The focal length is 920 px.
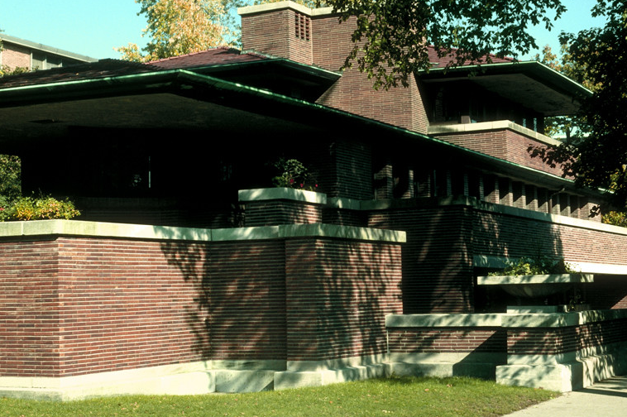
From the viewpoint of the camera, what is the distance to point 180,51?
177 feet

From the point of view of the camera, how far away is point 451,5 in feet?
72.2

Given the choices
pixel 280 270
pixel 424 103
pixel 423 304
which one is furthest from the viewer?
pixel 424 103

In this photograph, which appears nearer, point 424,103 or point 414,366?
point 414,366

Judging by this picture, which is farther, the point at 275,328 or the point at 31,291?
the point at 275,328

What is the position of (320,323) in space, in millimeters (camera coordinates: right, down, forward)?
(135, 2241, 17900)

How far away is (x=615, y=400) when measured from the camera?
17.1m

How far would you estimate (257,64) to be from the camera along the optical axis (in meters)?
26.2

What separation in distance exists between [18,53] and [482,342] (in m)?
55.7

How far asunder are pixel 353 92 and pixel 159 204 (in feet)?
39.1

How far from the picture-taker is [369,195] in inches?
955

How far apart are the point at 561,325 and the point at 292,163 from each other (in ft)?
22.5

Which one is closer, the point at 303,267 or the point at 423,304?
the point at 303,267

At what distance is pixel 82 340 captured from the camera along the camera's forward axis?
51.1 feet

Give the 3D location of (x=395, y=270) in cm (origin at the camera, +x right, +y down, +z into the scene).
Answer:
(183, 139, 2057)

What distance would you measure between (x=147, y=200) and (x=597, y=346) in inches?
426

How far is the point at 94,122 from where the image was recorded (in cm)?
2120

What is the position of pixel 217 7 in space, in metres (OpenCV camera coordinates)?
(-6.55, -13.68, 62.62)

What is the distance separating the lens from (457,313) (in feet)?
71.1

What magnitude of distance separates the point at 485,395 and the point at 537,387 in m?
1.67

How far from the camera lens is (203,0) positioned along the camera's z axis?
61.9 m

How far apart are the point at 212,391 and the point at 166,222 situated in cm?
519

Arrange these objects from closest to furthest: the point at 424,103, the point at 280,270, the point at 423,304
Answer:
the point at 280,270, the point at 423,304, the point at 424,103
